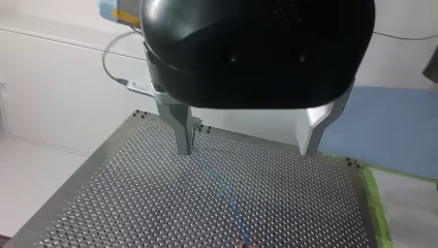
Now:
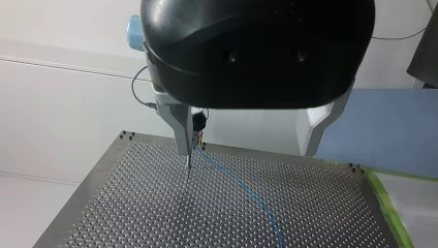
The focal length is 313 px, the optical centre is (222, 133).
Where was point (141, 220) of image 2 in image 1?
[141, 189]
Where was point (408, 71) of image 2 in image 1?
[424, 73]
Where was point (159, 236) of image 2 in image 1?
[156, 203]
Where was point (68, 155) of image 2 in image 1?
[90, 129]
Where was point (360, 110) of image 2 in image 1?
[367, 107]
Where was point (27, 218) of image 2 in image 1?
[49, 183]
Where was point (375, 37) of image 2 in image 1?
[392, 36]
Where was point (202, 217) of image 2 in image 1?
[197, 192]
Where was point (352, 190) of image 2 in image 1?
[343, 182]
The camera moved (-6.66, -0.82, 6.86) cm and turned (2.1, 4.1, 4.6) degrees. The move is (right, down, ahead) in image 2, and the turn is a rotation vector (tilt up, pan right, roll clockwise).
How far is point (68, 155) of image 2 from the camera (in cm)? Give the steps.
Match in image 1: (90, 129)
Lens distortion: small
With the camera's turn undone = (90, 129) rotated by (-2.1, -4.1, -4.6) degrees = (63, 152)
Shift in x = 63 - 68 = -5 px, too small to triangulate
Depth: about 167.5 cm
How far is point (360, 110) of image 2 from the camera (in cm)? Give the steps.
Match in image 1: (367, 107)
Lens distortion: small
With the camera's turn undone = (367, 107) rotated by (-2.1, -4.1, -4.6) degrees = (338, 109)
Shift in x = 338 - 360 = -22 px
Pixels from centre = 338 - 222 = 116 px
Depth = (focal length * move right - pixels from centre * move ahead) / shift = (313 * (-6.66) - 116 * 6.86) / (-22) = (-2084.58 - 795.76) / (-22) = -2880.34 / (-22) = 130.9 cm
